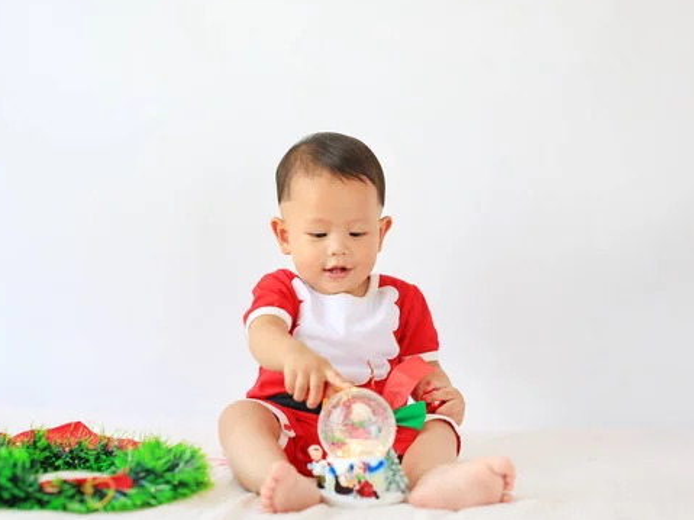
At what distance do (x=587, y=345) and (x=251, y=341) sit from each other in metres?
0.87

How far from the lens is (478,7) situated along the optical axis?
1.90 metres

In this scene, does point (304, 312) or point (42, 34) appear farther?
point (42, 34)

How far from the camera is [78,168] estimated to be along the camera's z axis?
201 cm

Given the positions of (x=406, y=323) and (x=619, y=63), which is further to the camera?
(x=619, y=63)

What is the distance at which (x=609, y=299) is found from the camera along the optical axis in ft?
6.19

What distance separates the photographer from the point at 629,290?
1880mm

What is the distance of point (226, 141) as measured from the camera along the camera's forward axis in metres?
1.96

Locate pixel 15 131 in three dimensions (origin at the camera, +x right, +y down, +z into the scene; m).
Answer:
(-0.72, -0.28, 2.03)

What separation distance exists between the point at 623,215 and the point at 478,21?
19.0 inches

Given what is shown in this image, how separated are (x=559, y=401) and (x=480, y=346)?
0.20 metres

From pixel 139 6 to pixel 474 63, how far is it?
713 mm

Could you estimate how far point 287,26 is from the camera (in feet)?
6.39

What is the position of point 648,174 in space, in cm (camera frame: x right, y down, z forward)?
(59, -17, 186)

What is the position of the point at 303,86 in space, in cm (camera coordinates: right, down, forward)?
(-9, -36, 195)

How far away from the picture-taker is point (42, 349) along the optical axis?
2.04m

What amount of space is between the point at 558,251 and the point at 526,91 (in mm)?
324

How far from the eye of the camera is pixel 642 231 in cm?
186

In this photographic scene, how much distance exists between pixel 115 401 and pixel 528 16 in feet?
3.88

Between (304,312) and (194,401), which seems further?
(194,401)

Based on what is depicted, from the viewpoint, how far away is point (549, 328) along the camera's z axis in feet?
6.24
